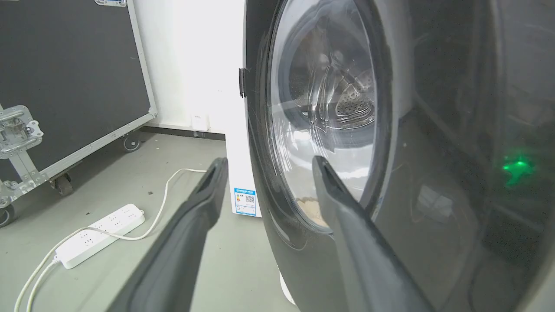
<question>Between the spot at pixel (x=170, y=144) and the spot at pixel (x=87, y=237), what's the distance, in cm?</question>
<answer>65.0 centimetres.</answer>
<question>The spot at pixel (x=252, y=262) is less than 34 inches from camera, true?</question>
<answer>Yes.</answer>
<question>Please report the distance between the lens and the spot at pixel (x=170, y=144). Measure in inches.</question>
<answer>47.2 inches.</answer>
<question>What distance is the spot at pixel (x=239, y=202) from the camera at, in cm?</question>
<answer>68.4 centimetres.</answer>
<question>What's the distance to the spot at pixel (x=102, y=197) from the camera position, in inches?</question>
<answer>32.2 inches.</answer>
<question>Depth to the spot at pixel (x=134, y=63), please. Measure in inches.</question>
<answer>38.0 inches.</answer>
